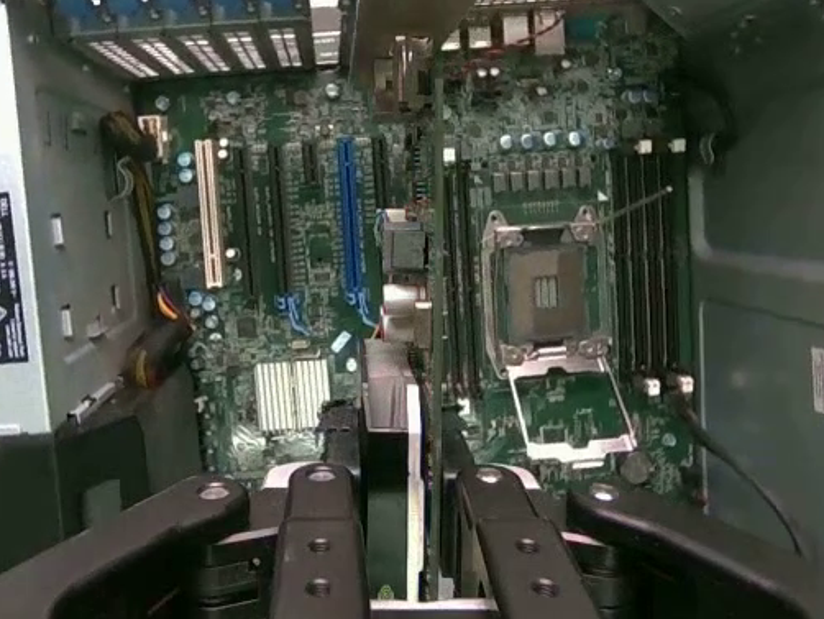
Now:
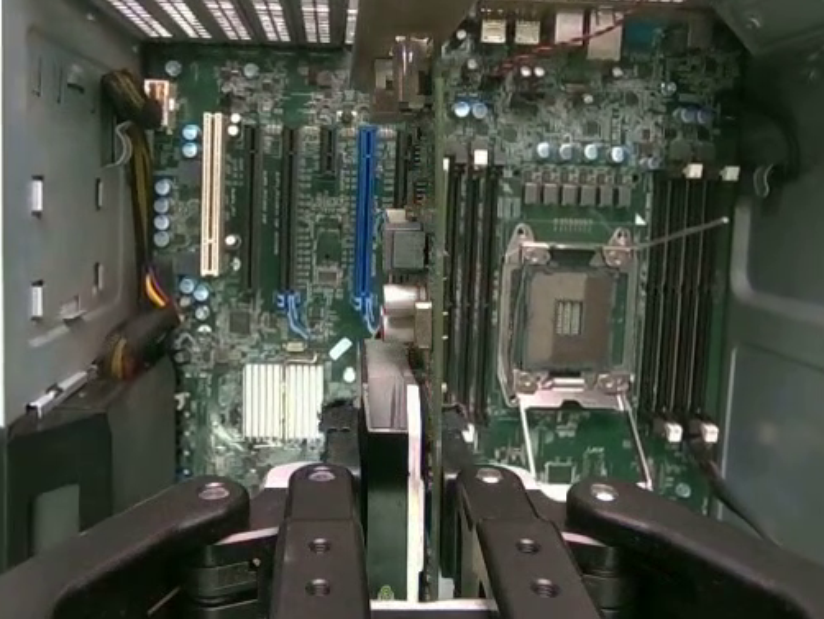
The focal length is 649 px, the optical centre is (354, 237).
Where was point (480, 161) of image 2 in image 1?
[449, 158]
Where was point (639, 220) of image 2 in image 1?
[601, 196]
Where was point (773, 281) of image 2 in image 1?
[728, 239]
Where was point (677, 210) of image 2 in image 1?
[634, 184]
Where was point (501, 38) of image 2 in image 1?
[456, 45]
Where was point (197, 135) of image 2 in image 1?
[191, 161]
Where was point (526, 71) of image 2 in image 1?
[482, 72]
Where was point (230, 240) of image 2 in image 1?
[230, 253]
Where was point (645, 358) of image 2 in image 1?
[621, 322]
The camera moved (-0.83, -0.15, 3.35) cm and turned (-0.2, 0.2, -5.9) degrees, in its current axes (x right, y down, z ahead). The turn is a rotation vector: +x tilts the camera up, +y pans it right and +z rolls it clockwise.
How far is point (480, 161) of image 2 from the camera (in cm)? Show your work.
Match in image 1: (449, 158)
Lens distortion: small
With the camera's turn undone = (449, 158) rotated by (0.2, -0.2, 5.9) degrees = (454, 166)
Parallax in x = 454 - 480 = -26 px
Pixels from centre = 454 - 354 = 100 px
Depth = (focal length × move right - pixels from centre × move ahead) / parallax = (649 × (-0.83) - 100 × 3.35) / (-26) = (-538.67 - 335) / (-26) = -873.67 / (-26) = 33.6 cm
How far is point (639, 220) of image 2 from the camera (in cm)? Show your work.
Match in image 1: (601, 196)
Lens distortion: small
With the camera's turn undone = (601, 196) rotated by (0.2, -0.2, 5.9) degrees = (601, 219)
Parallax in x = 601 - 639 = -38 px
Pixels from centre = 601 - 354 = 247 px
Depth = (focal length × move right - pixels from centre × move ahead) / parallax = (649 × (-0.83) - 247 × 3.35) / (-38) = (-538.67 - 827.45) / (-38) = -1366.12 / (-38) = 36.0 cm
